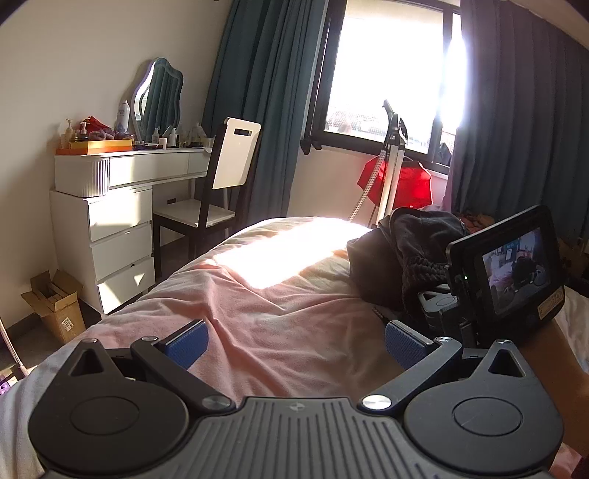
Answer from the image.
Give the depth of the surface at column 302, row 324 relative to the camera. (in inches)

13 inches

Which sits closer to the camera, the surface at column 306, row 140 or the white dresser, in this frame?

The white dresser

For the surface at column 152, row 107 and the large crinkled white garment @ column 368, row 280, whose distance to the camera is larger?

Not in view

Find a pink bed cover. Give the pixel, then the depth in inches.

column 257, row 294, 15 inches

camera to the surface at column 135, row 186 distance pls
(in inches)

40 inches

